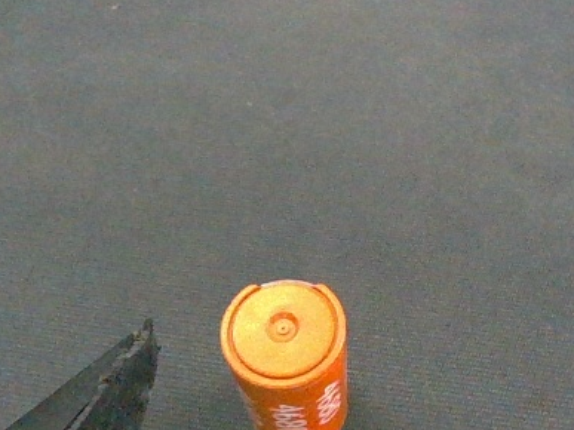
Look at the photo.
Of pixel x=450, y=361 and pixel x=516, y=25, the camera is closer to pixel x=450, y=361.
The direct distance between pixel x=393, y=221 and pixel x=494, y=203 works out to 64 millimetres.
Taking depth into account, pixel x=522, y=73 and pixel x=156, y=103 are 276 millimetres apart.
The scene depth at pixel x=156, y=103 is 442 millimetres.
